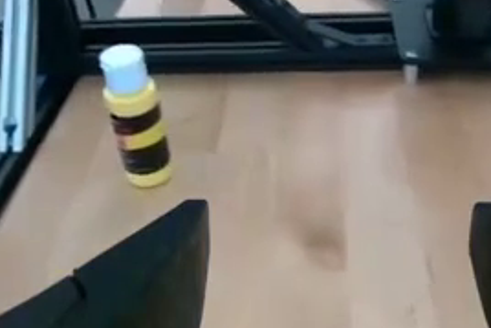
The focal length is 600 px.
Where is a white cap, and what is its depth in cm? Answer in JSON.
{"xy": [120, 59], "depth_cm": 37.1}
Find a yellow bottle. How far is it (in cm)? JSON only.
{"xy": [132, 94], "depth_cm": 37.8}
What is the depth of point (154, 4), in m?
0.648
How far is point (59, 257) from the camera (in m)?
0.375
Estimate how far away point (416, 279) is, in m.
0.349
